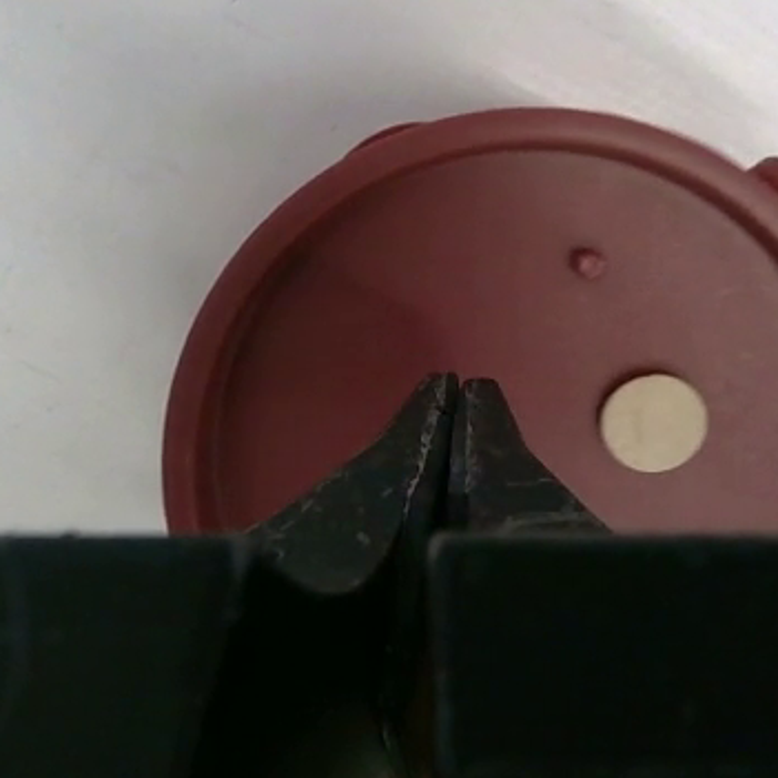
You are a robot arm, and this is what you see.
**Question:** What's the sideways correction so the jaws line up with the lid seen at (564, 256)? Roughly is fine.
**Answer:** right by 19 millimetres

